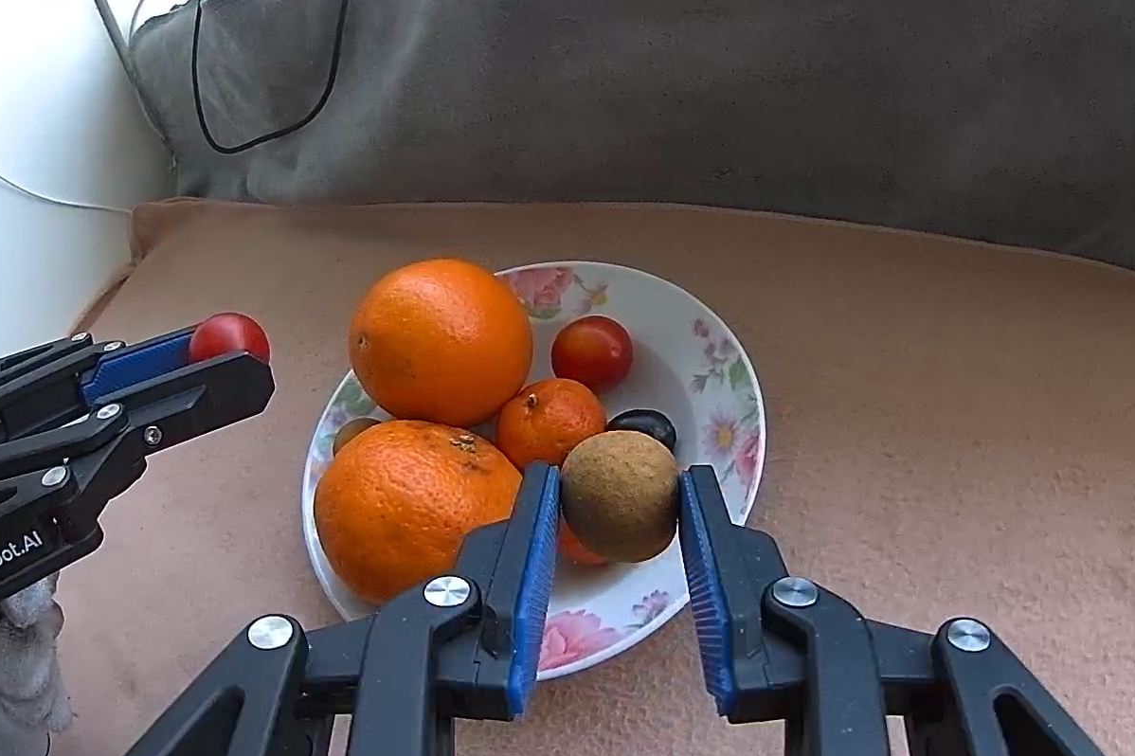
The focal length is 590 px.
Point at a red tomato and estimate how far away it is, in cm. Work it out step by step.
Position in the image: (595, 352)
Edges: (556, 336), (631, 366)
Apparent size = sqrt((631 - 556)**2 + (366 - 336)**2) = 81 px
Physical size ~ 3.1 cm
Distance from the camera = focal length * physical size / apparent size = 590 * 3.1 / 81 = 22.6 cm
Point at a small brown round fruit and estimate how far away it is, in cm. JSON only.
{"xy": [616, 477], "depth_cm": 11.4}
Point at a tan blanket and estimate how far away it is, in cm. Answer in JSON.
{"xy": [1005, 438], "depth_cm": 18.9}
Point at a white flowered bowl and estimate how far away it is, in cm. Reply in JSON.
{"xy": [694, 373], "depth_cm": 21.8}
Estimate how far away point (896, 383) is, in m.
0.217
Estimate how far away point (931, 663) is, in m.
0.064
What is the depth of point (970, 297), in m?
0.232
